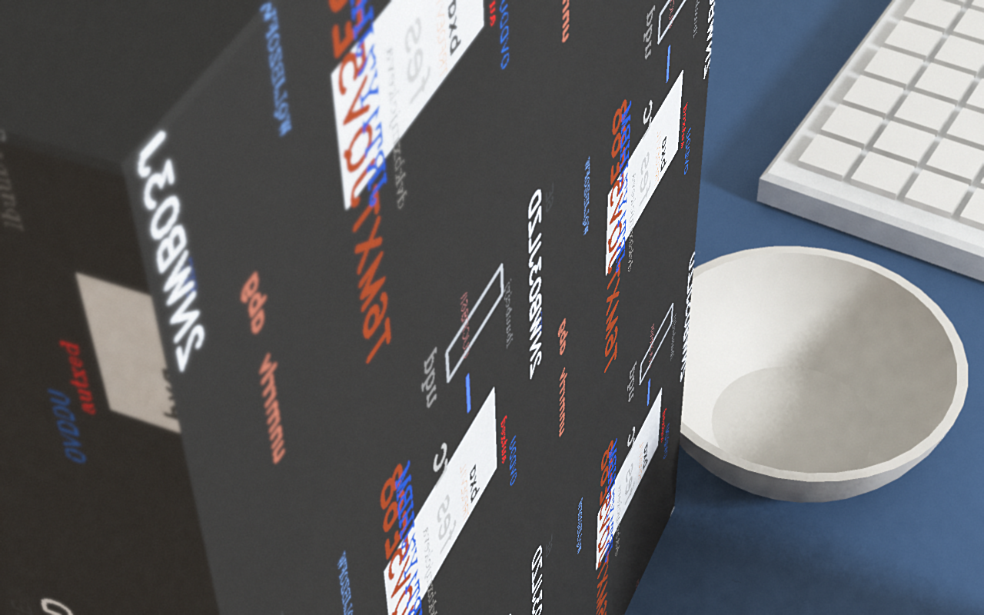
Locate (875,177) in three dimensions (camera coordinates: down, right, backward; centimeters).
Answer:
(-4.3, 12.8, -59.5)

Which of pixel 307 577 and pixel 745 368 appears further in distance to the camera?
pixel 745 368

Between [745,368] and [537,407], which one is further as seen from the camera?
[745,368]

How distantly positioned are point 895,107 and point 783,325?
11.7 cm

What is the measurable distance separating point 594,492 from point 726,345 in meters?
0.145

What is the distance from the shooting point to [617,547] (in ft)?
1.504

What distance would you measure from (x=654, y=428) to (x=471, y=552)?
13.4 cm

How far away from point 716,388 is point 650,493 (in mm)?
75

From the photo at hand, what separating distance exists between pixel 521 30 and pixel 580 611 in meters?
0.198

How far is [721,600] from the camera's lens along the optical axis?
495mm

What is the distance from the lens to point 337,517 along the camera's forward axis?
0.264 m

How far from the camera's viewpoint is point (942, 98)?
62.6cm

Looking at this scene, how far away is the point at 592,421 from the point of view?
395 millimetres

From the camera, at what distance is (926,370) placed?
52.7 cm

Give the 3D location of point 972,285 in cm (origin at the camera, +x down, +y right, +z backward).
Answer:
(-0.7, 15.6, -58.2)

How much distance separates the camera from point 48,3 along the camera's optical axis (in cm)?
20.1

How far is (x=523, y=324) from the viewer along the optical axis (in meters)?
0.325

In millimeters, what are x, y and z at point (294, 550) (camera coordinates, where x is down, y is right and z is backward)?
(34, -28, -251)

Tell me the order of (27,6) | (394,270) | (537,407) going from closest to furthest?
(27,6)
(394,270)
(537,407)

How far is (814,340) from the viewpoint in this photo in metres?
0.552

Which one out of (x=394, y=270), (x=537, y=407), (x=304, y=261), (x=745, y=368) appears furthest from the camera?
(x=745, y=368)

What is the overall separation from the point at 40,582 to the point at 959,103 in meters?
0.455
